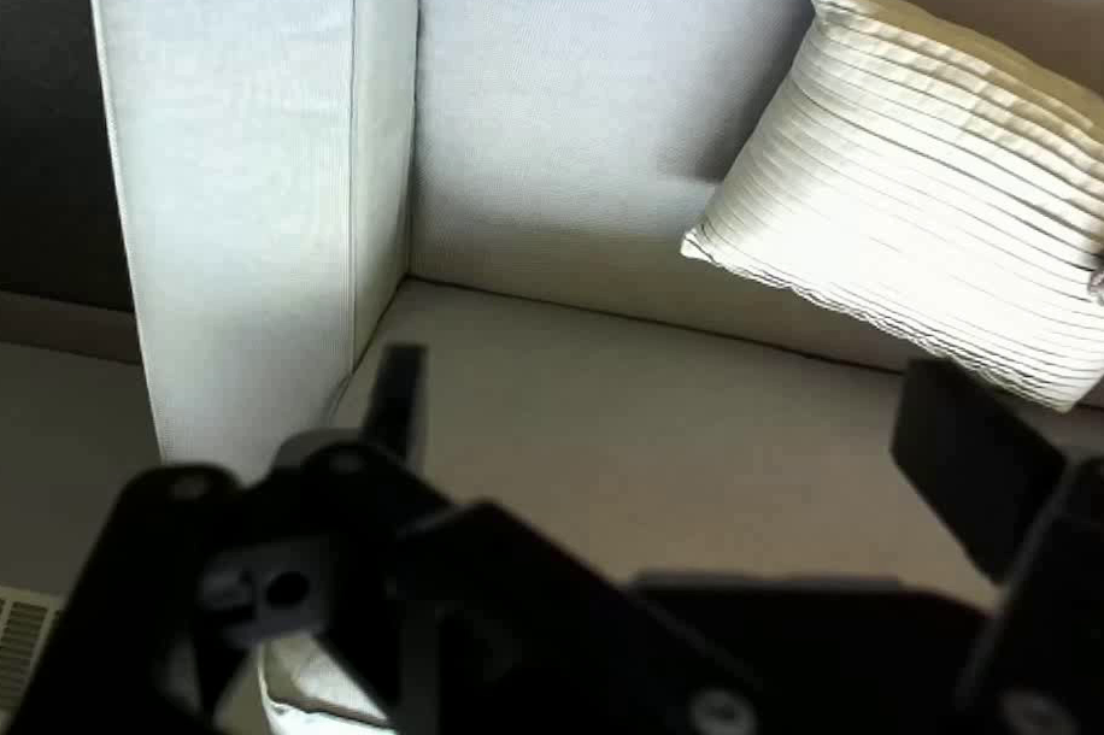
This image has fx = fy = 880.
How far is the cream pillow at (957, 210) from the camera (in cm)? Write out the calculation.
Real size ≈ 24.4 cm
Endpoints: (904, 338), (1022, 56)
Size in pixels = sqrt((1022 - 904)^2 + (338 - 56)^2) = 306 px
Distance from the camera = focal length * real size / size in pixels = 880 * 24.4 / 306 = 70.2 cm
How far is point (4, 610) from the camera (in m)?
1.12
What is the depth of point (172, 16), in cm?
70.3
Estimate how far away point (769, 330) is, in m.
0.92
